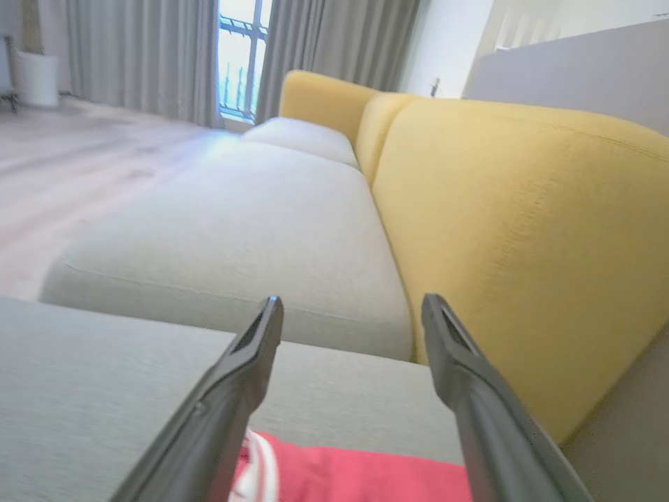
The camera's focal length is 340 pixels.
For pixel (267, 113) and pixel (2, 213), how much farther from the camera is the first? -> around 2219 mm
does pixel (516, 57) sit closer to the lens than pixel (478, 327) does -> no
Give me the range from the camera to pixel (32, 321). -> around 321 mm
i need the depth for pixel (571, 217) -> around 392 mm
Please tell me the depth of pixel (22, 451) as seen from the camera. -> around 202 mm
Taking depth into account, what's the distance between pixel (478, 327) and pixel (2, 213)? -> around 1560 mm
